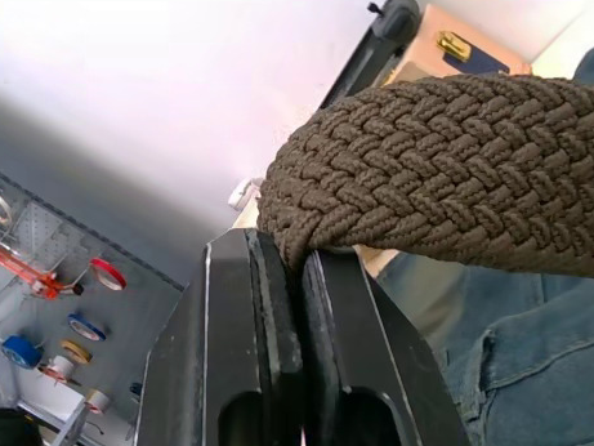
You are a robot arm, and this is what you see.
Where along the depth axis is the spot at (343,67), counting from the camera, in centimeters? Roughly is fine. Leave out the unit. 69
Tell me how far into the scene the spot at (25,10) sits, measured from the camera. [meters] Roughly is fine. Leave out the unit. 0.79
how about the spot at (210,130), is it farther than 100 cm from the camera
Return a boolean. False
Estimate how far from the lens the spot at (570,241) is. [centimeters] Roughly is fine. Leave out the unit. 9
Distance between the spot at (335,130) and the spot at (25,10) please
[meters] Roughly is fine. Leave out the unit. 0.90
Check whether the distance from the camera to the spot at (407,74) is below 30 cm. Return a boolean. False
